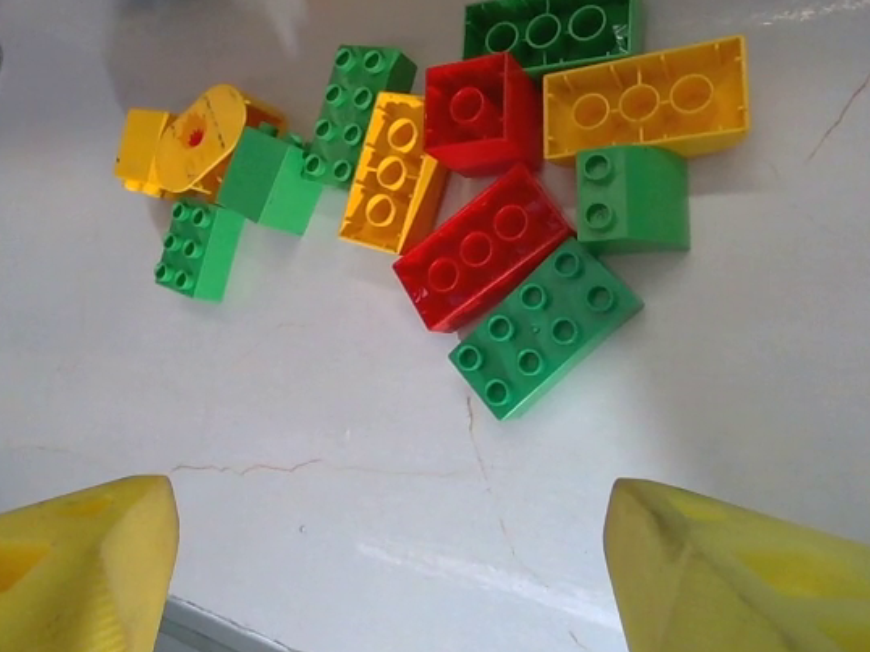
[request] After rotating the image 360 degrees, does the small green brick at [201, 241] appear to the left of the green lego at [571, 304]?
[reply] yes
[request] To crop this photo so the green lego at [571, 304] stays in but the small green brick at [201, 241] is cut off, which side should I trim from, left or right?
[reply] left
